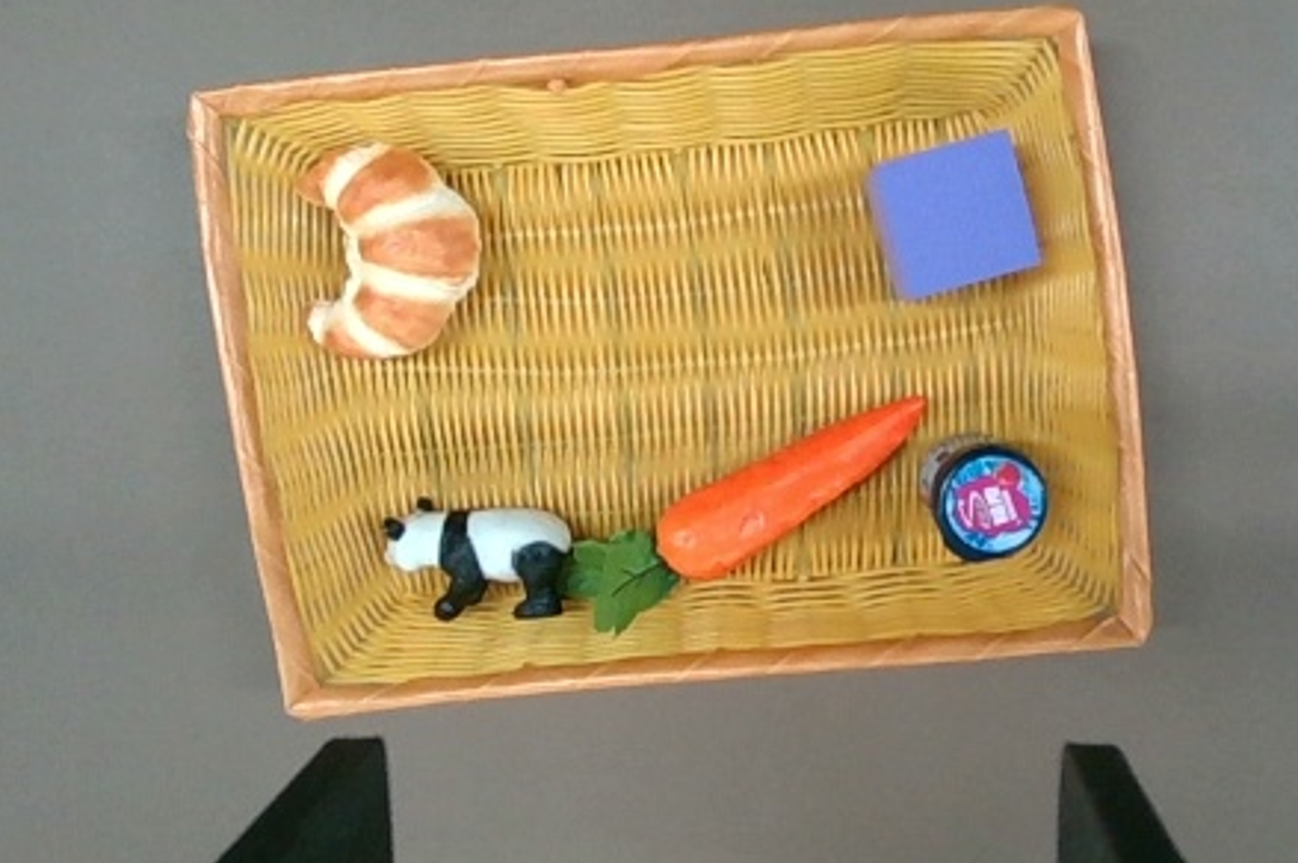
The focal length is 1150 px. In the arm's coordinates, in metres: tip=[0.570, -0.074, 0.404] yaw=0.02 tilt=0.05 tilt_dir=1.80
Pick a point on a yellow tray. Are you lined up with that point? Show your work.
Yellow tray: at (1113, 397)
Where the gripper would land: (784, 483)
Error right in the image ≈ 0.144 m
Error up in the image ≈ 0.039 m
Image right, in the arm's axes = (cos(yaw), sin(yaw)) = (cos(0.02), sin(0.02)) = (1.000, 0.020)
Image up, in the arm's axes = (-sin(yaw), cos(yaw)) = (-0.020, 1.000)
Move = error right · image right + error up · image up = 0.144 · (1.000, 0.020) + 0.039 · (-0.020, 1.000) = (0.143, 0.042) m
New position = tip + move = (0.570, -0.074) + (0.143, 0.042) = (0.713, -0.032) m
Length of the move = √(0.143² + 0.042²) = 0.149 m
Lined up (within 0.02 m)? 0.149 ≥ 0.02, so no
